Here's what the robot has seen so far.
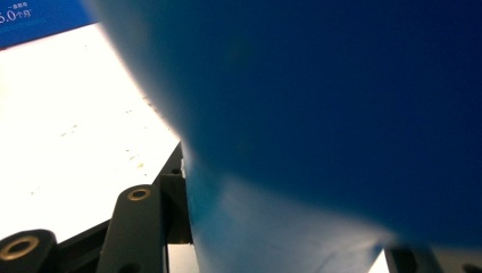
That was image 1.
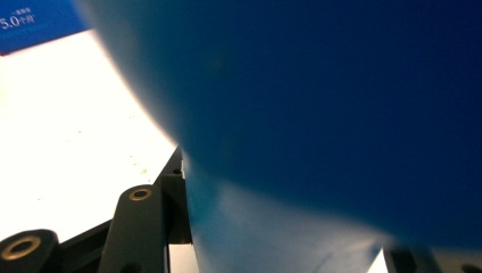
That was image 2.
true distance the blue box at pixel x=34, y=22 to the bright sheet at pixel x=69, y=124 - 17.9 cm
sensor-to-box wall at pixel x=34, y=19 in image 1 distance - 29.5 cm
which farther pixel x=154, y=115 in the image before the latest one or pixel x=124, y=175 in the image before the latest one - pixel x=154, y=115 in the image before the latest one
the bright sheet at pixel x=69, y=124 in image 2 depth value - 21.6 cm
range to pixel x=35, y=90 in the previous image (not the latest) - 23.7 cm
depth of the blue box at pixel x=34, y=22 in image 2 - 29.6 cm
